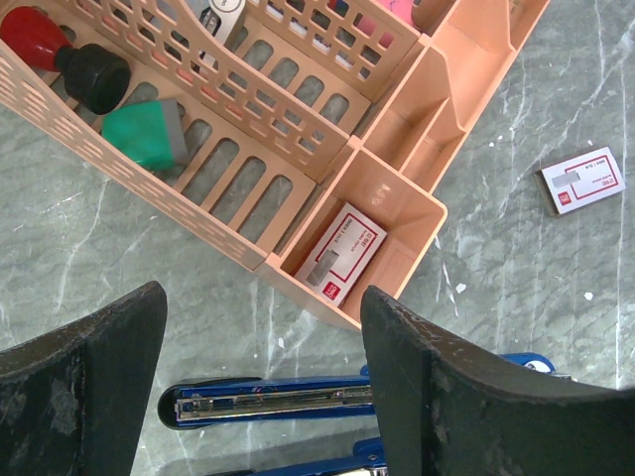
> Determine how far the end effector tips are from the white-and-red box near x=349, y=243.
Estimated at 0.163m.
